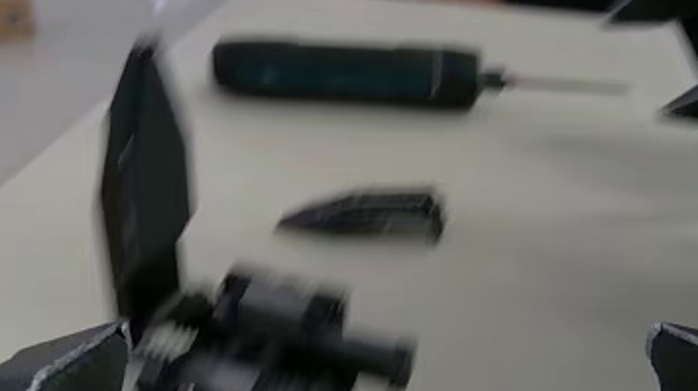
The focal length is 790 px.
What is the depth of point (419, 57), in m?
0.492
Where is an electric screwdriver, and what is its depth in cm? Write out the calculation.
Location: (411, 77)
Edges: (417, 107), (420, 48)
Size in pixels = √((420 - 417)² + (107 - 48)²) = 59 px
Real size ≈ 3.7 cm
Distance = focal length · real size / size in pixels = 790 · 3.7 / 59 = 49.5 cm
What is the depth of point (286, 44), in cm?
50.0
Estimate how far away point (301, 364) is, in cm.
20.3
